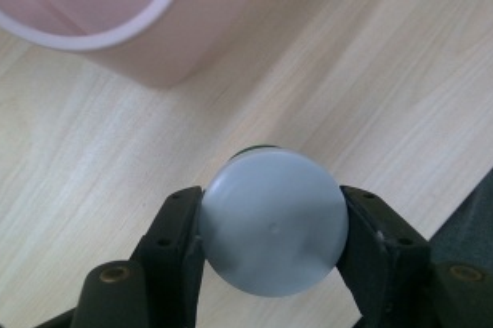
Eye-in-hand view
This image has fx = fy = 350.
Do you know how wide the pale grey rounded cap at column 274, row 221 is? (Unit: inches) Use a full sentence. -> The pale grey rounded cap at column 274, row 221 is roughly 1.6in across.
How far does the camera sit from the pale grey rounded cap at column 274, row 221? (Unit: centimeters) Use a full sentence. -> Measured from the camera, the pale grey rounded cap at column 274, row 221 is 9.0cm away.
